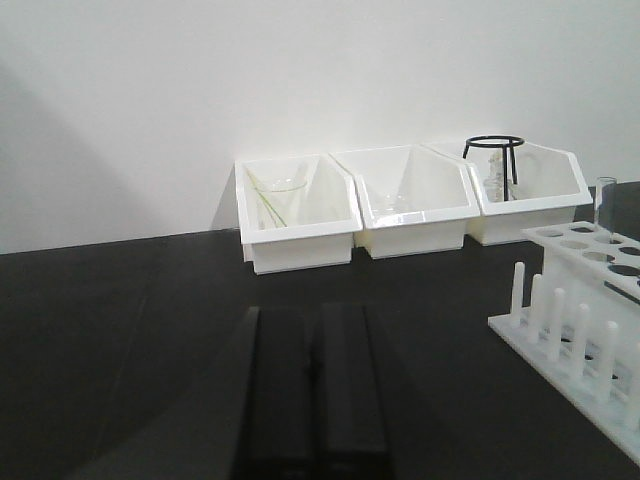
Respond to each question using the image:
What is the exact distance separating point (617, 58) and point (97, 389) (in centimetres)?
94.5

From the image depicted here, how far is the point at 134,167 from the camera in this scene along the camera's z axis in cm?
79.5

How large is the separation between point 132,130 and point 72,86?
0.104m

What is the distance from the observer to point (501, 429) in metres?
0.362

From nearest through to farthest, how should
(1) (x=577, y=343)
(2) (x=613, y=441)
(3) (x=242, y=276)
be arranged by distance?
(2) (x=613, y=441) < (1) (x=577, y=343) < (3) (x=242, y=276)

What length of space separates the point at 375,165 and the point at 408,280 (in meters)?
0.295

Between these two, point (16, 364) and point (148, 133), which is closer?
point (16, 364)

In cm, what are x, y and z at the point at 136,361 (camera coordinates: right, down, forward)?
(-16.5, 13.8, 47.8)

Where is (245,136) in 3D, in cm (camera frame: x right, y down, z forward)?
(-10.3, -13.4, 80.7)

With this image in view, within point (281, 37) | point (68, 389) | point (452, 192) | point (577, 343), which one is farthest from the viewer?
point (281, 37)

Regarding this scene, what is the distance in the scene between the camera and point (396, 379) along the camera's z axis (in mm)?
88

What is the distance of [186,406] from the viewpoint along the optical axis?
0.079 meters

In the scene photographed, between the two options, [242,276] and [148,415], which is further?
[242,276]

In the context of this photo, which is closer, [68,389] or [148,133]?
[68,389]

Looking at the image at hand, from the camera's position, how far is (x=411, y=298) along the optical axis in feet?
1.839

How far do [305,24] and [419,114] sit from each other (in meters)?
0.241

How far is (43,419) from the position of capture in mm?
408

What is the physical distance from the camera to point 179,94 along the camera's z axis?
2.532ft

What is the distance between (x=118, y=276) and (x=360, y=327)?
2.093 feet

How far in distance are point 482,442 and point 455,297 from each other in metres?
0.222

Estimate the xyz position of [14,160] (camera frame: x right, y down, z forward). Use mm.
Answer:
(-451, -89, 764)

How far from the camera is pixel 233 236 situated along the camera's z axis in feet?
2.637

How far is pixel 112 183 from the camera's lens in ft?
2.615
